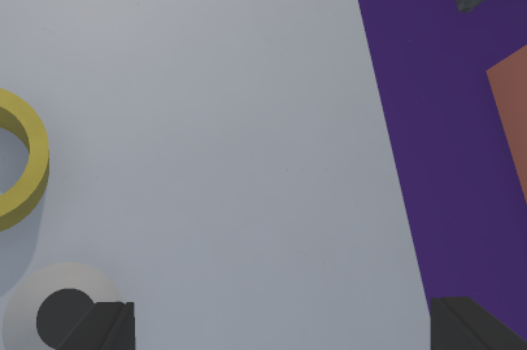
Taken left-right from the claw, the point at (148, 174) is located 8.8 cm to the left.
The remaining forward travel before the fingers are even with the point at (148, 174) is 30.9 cm.
